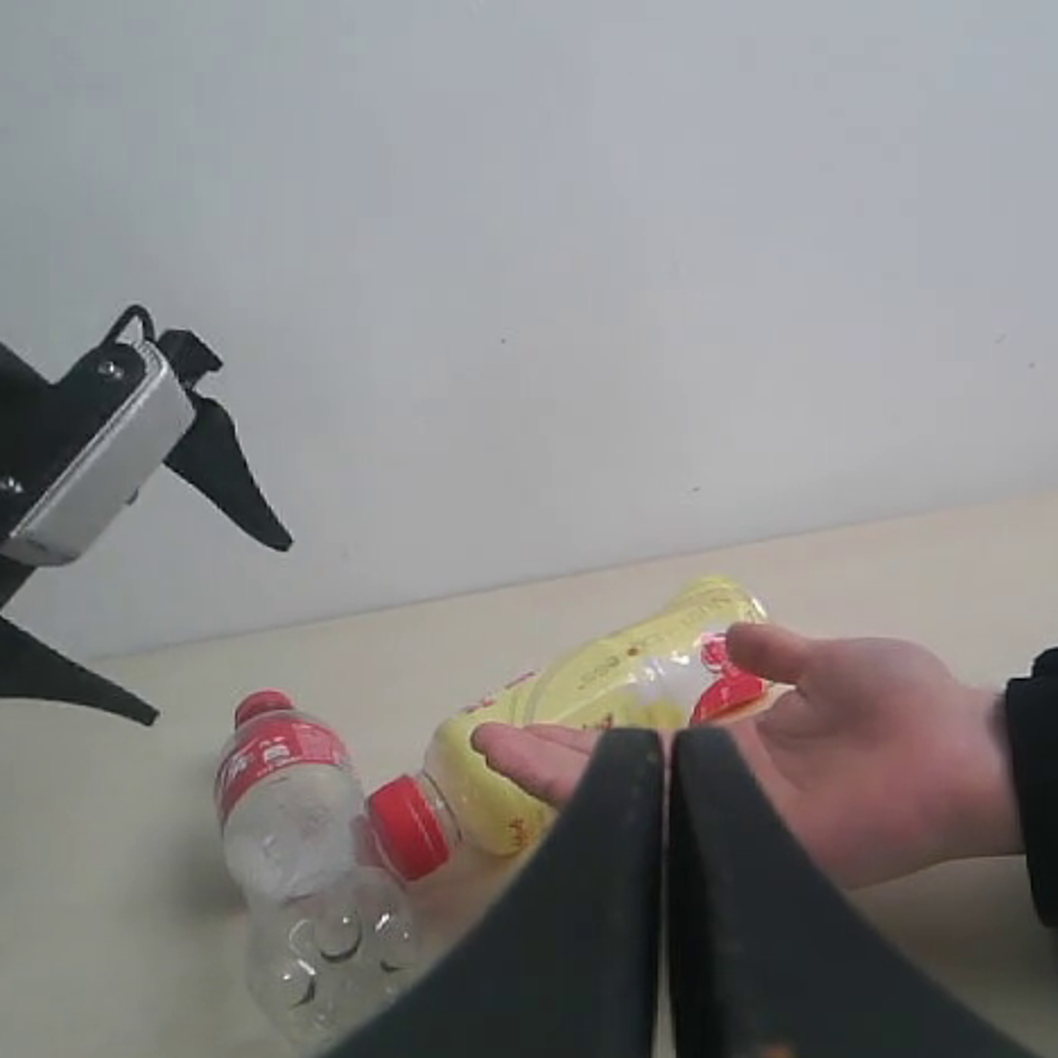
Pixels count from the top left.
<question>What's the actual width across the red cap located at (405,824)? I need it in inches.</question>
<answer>1.0 inches</answer>
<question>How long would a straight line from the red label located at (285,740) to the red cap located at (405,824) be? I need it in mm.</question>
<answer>Approximately 81 millimetres.</answer>
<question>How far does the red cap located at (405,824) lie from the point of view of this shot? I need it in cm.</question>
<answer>46.1 centimetres from the camera.</answer>
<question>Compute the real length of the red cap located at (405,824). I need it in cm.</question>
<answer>That's around 4.0 centimetres.</answer>
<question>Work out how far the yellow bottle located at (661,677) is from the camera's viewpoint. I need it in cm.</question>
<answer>It's 50.1 centimetres away.</answer>
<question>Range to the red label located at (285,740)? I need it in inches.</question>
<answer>I'd say 19.9 inches.</answer>
